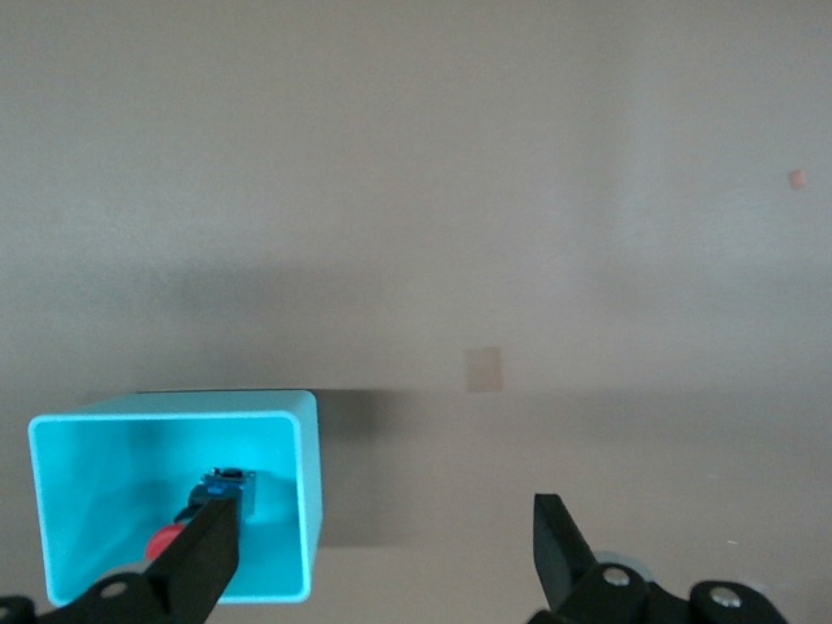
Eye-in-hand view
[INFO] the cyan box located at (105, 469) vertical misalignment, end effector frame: 0.044 metres down
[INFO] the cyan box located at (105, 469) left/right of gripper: left
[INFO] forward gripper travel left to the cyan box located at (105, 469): 0.139 metres
